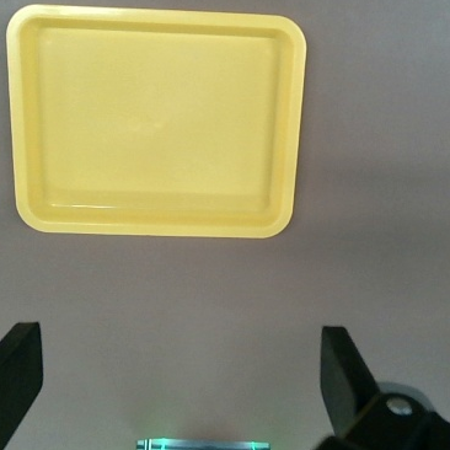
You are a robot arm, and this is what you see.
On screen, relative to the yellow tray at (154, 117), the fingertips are lower.
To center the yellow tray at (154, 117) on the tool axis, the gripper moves 6.2 centimeters left and 6.6 centimeters up.
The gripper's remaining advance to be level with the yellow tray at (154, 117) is 42.0 centimeters.
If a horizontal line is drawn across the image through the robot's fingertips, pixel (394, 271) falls above it.
